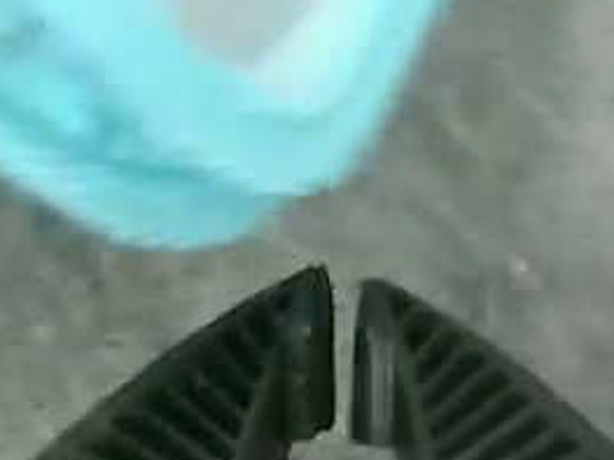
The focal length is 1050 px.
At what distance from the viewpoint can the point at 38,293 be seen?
21.0 centimetres

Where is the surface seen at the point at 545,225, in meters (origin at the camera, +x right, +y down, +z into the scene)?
(0.051, -0.001, 0.222)

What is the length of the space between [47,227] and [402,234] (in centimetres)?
7.0

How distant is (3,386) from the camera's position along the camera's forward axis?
8.21 inches

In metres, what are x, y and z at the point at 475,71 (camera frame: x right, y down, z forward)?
(0.036, -0.034, 0.222)

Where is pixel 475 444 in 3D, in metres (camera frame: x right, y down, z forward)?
(0.016, 0.021, 0.103)

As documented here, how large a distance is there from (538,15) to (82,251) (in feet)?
0.35

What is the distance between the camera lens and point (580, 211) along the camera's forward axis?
0.22 metres

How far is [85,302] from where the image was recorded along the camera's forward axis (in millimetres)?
211

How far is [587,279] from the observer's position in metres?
0.22

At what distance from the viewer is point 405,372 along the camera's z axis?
0.379 feet

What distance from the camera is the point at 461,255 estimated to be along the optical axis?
22.0 cm

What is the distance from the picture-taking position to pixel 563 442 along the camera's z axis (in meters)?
0.10

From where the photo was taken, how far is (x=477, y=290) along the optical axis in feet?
0.72
